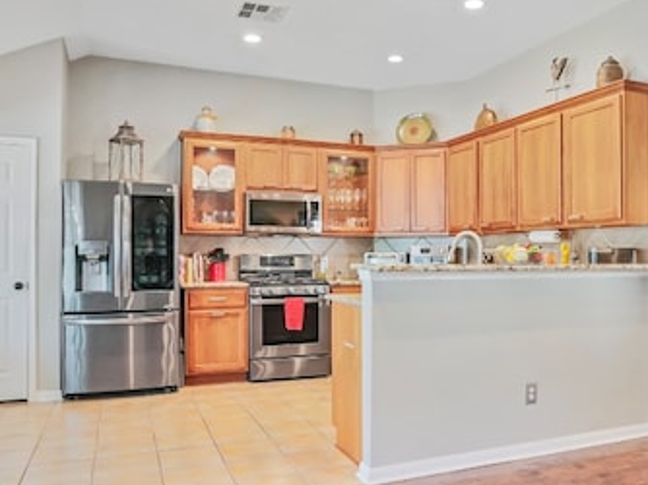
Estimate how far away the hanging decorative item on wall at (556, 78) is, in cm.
524.6
